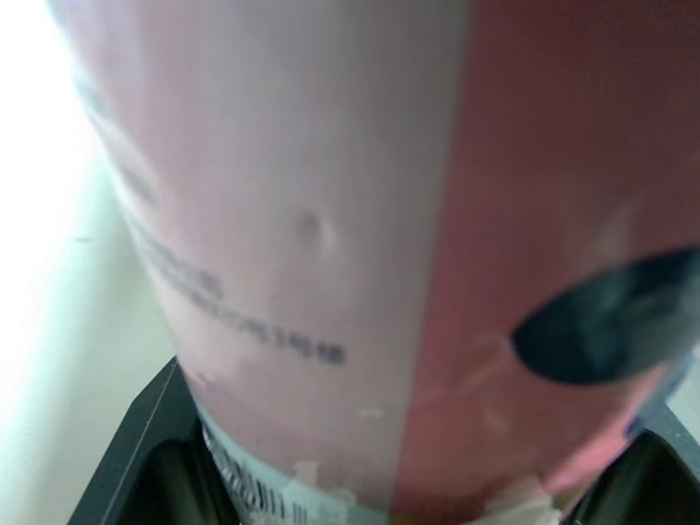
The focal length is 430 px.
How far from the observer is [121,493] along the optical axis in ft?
0.18

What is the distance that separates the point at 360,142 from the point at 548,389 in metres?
0.04

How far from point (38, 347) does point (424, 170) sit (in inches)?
5.64

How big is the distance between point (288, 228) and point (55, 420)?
0.12 meters

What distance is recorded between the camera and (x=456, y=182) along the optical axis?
41 mm

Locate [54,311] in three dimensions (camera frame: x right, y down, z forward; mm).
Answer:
(-96, 16, 138)

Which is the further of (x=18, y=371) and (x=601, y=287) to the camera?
(x=18, y=371)

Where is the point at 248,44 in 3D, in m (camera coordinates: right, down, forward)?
(-0.009, -0.020, 0.039)

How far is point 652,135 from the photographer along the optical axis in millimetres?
40

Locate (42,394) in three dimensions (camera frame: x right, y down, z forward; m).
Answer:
(-0.091, 0.039, 0.125)

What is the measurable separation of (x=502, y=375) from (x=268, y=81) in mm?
40

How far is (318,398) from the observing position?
0.167ft

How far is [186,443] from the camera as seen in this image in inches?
2.42

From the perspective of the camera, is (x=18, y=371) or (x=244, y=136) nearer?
(x=244, y=136)

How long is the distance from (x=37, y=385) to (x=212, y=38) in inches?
5.18

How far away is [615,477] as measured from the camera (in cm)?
6.5

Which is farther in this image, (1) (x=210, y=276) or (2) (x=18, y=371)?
(2) (x=18, y=371)

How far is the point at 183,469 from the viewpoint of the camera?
0.06m

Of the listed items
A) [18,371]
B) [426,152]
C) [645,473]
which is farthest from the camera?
[18,371]

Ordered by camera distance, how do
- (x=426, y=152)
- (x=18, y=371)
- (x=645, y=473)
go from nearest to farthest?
(x=426, y=152)
(x=645, y=473)
(x=18, y=371)

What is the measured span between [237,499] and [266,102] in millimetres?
59

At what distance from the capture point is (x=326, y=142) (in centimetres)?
4.0

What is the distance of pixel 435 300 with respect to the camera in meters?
0.04
